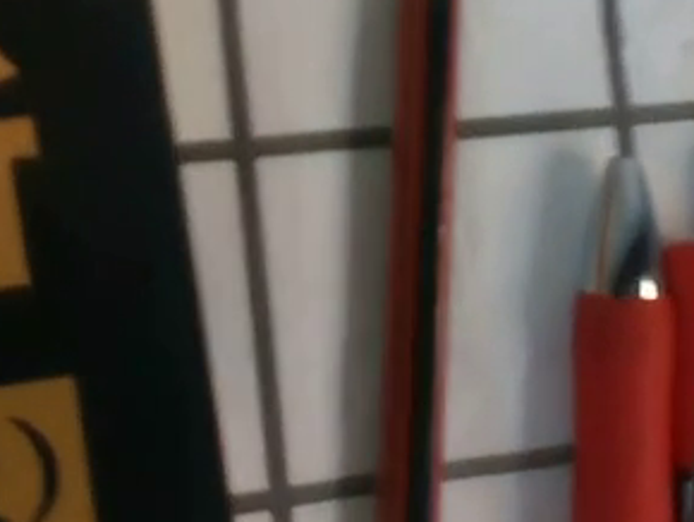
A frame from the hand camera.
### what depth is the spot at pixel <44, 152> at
11.4cm, roughly.

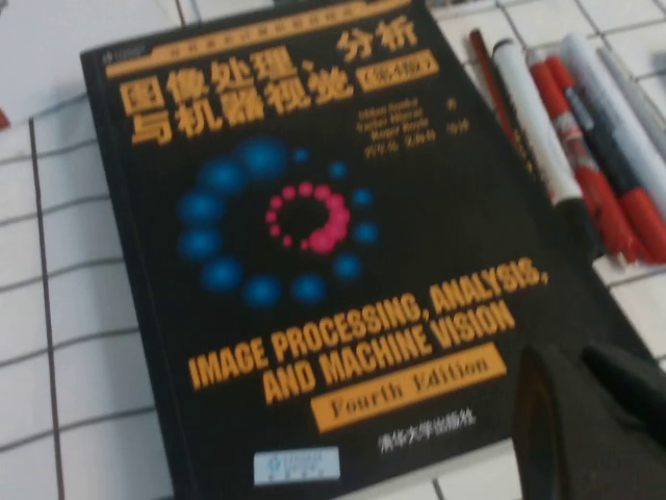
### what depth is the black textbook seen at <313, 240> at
27.4cm, roughly.

